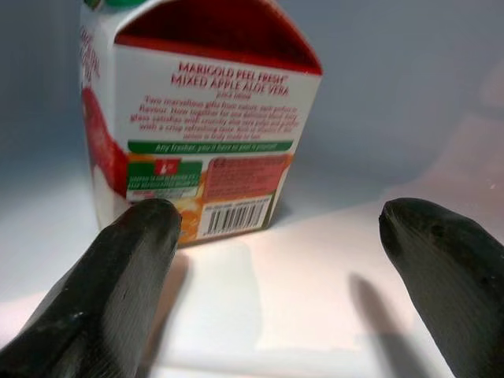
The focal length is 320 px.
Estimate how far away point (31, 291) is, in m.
0.09
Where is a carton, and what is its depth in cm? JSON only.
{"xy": [198, 88], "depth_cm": 9.3}
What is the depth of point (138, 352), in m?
0.07
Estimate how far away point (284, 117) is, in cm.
11.5
